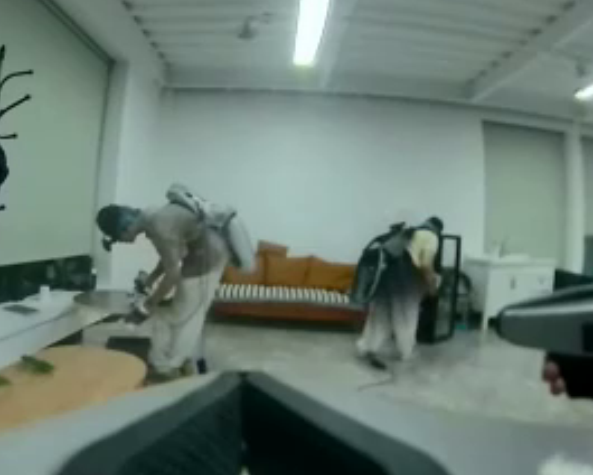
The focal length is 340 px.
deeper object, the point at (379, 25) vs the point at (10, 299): The point at (379, 25).
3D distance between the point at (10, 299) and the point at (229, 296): 7 feet.
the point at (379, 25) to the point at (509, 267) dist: 10 feet.
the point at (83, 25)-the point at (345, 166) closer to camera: The point at (83, 25).
